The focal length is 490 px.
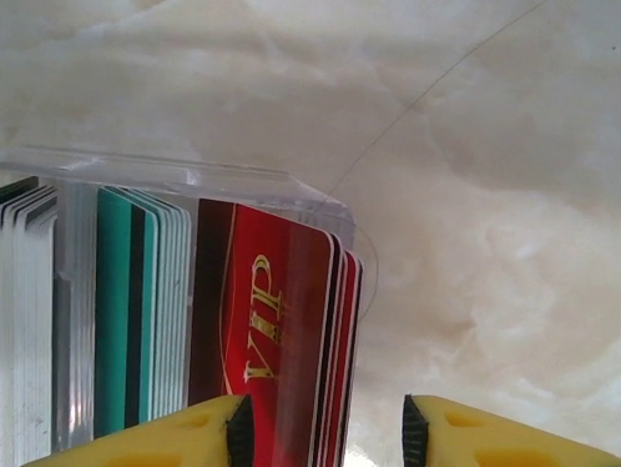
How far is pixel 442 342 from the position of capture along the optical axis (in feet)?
0.522

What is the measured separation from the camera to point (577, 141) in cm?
14.4

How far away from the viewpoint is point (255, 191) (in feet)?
0.517

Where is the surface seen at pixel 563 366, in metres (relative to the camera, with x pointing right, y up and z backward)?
(0.082, -0.043, -0.155)

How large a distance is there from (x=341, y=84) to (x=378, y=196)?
0.036 m

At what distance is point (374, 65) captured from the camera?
0.487 ft

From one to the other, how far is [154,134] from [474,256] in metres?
0.110

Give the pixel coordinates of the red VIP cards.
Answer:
[282, 329]

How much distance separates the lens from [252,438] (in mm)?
93

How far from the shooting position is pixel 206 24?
152 millimetres

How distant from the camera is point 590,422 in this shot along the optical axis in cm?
15.7

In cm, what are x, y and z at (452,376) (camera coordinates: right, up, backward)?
(4.7, -4.7, -16.0)

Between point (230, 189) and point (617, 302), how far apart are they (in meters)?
0.127

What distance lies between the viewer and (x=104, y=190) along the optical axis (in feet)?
0.352

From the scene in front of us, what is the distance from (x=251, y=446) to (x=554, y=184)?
116 millimetres
